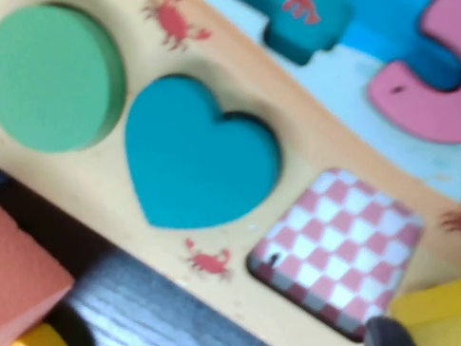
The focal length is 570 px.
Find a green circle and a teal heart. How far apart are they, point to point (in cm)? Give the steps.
Green circle: pixel (54, 73), depth ≈ 10.4 cm
Teal heart: pixel (204, 164), depth ≈ 10.0 cm
Gap across the image ≈ 3.2 cm
Depth gap = 10.4 - 10.0 = 0.4 cm
Straight-line distance = √(gap across the image² + depth gap²) = √(3.2² + 0.4²) = 3.2 cm
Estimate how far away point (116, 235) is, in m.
0.114
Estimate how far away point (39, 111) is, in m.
0.107
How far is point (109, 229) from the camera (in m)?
0.114
